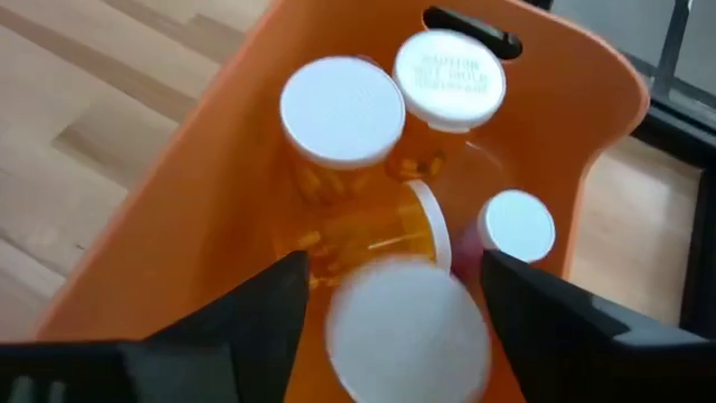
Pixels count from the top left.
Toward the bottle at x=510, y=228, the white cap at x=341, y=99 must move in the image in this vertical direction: down.
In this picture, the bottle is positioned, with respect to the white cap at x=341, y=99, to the right.
